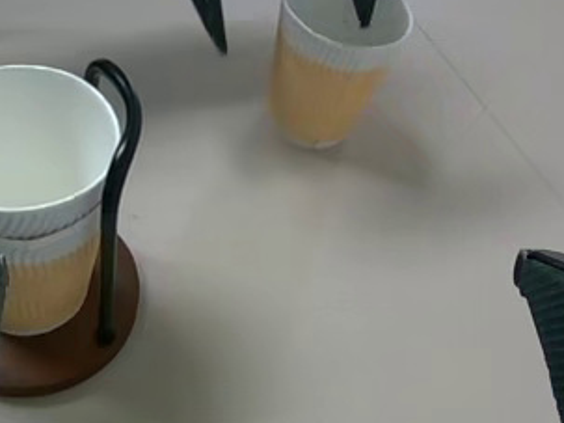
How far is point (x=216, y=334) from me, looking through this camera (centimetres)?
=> Approximately 35.9 cm.
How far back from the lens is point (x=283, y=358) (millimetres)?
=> Approximately 361 mm.
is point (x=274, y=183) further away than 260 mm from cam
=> Yes.
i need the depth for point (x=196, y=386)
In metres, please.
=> Approximately 0.339 m.
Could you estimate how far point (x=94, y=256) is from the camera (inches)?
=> Approximately 11.9 in.
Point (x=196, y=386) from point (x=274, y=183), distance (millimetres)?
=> Approximately 138 mm.
